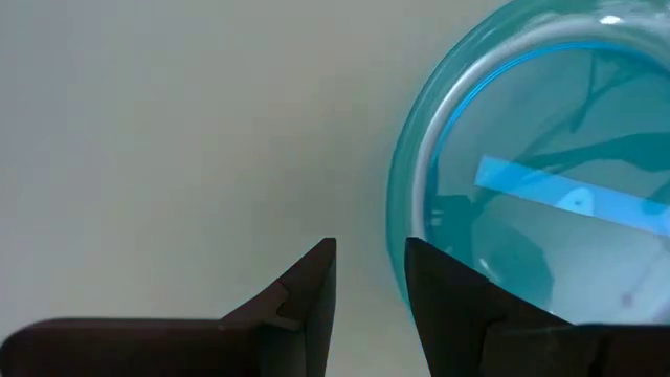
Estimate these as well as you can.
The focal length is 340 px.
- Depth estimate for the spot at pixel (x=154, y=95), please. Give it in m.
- About 0.114m.
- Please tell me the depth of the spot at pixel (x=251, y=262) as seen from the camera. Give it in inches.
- Estimated at 4.8in.
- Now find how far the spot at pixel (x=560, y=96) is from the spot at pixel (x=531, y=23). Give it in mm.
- 28mm
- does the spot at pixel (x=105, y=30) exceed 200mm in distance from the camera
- No
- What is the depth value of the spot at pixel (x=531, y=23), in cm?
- 11.6cm or so.
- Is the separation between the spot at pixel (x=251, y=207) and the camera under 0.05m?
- No
